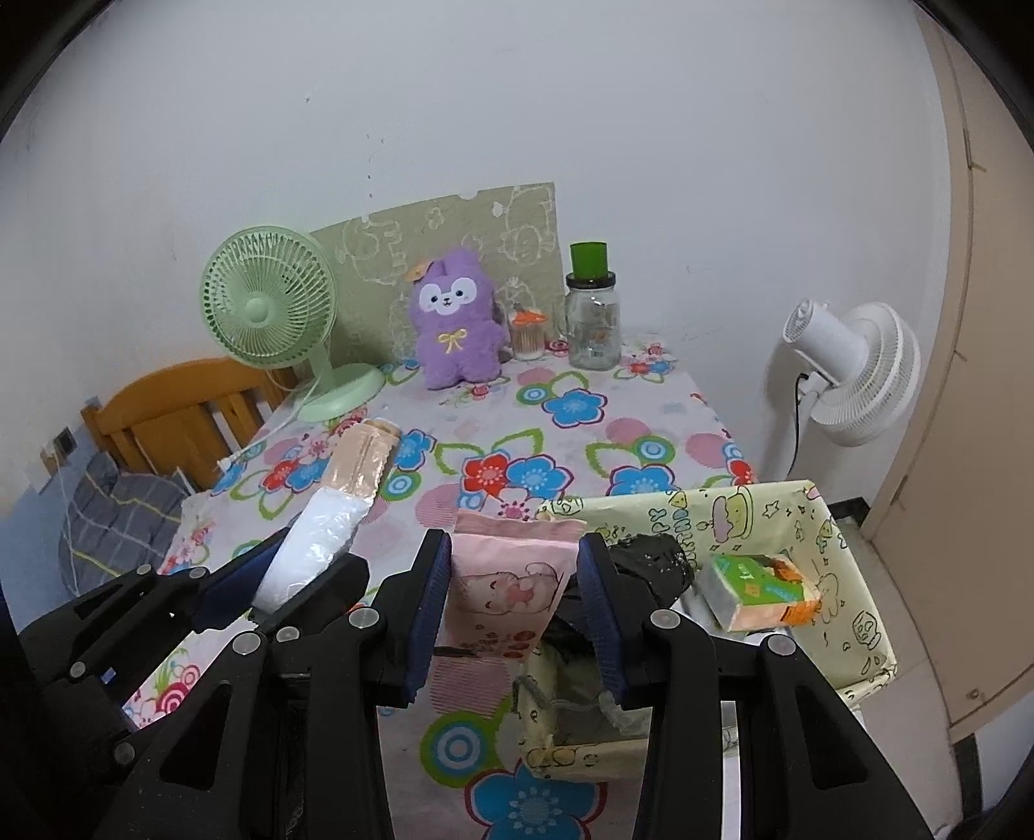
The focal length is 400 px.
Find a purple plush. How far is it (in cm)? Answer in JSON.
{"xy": [461, 339], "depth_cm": 56.9}
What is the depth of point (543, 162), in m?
0.522
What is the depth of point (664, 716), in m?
0.052
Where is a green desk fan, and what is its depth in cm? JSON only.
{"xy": [267, 284], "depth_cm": 41.7}
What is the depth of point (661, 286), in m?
0.641
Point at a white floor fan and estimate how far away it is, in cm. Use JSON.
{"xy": [838, 354], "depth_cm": 50.3}
